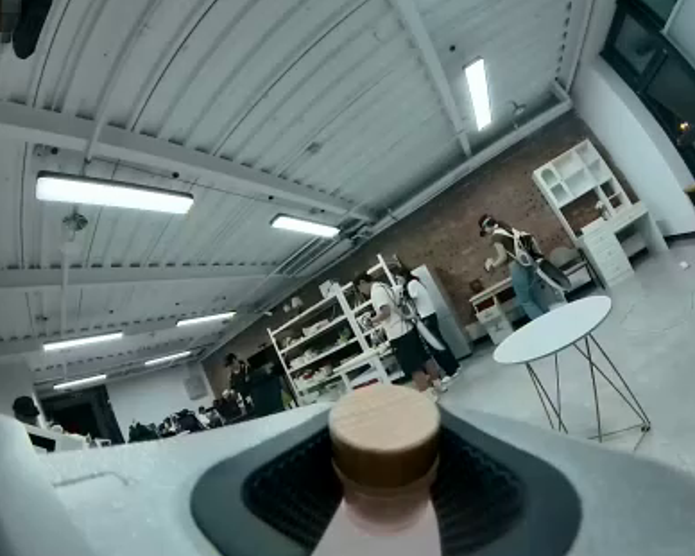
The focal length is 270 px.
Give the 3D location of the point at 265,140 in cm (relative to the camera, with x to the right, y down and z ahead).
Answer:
(-78.3, -125.8, 236.8)

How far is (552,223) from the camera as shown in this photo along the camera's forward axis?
332.8cm

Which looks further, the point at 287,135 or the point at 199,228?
the point at 199,228

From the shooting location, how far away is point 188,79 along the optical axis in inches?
59.23

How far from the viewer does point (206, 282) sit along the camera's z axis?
4.571 metres

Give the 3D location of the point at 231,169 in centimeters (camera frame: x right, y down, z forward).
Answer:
(-109.7, -99.5, 240.3)

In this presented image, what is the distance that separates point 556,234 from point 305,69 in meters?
3.886

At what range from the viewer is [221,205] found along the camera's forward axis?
2.940 metres

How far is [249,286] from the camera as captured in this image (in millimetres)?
5361

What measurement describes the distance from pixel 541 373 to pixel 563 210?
278.1 centimetres

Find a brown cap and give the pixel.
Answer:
(382, 440)

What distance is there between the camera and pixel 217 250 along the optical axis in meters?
3.806

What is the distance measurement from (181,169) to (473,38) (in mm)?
2884

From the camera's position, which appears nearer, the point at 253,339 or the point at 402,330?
the point at 402,330

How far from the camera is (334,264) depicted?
215.15 inches

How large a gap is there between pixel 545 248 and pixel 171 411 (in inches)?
312.76

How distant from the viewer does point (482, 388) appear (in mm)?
2273

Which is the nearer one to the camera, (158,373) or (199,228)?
(199,228)
